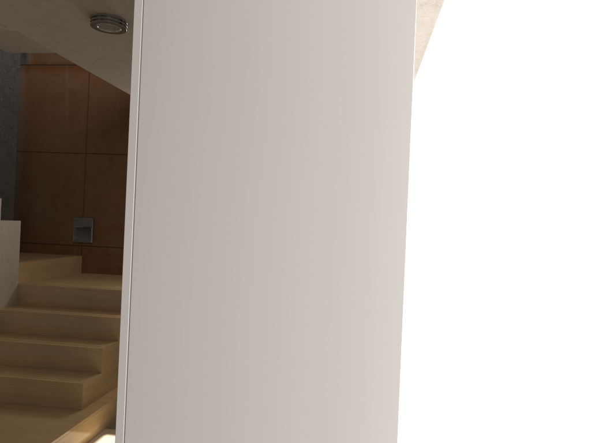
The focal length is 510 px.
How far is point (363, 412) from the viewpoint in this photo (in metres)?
1.04

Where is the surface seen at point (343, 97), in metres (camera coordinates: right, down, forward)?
(0.10, -0.25, 1.05)

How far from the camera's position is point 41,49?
158 inches

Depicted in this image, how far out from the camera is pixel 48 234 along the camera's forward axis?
17.8 ft

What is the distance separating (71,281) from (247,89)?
13.6ft

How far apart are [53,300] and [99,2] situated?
2855mm

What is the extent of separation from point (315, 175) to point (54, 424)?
9.94ft

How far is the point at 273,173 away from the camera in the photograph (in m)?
1.07

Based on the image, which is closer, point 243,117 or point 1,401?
point 243,117

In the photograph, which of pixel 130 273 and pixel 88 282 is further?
pixel 88 282

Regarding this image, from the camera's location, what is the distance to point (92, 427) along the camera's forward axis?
3455 millimetres

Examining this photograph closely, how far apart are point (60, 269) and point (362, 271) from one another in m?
4.66

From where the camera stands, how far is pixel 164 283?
43.2 inches

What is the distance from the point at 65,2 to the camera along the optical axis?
2.36m

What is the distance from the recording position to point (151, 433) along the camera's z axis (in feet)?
3.61

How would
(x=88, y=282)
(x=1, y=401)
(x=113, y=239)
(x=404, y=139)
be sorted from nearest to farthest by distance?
(x=404, y=139) < (x=1, y=401) < (x=88, y=282) < (x=113, y=239)

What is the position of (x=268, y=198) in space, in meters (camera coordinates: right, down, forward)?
(-0.06, -0.05, 1.07)

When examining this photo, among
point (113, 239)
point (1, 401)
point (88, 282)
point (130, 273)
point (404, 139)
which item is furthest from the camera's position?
point (113, 239)

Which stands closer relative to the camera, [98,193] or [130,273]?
[130,273]

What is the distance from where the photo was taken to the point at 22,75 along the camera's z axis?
548cm

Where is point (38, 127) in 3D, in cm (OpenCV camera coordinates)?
(-274, -100, 545)

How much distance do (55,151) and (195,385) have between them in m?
5.05

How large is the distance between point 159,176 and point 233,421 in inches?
21.4
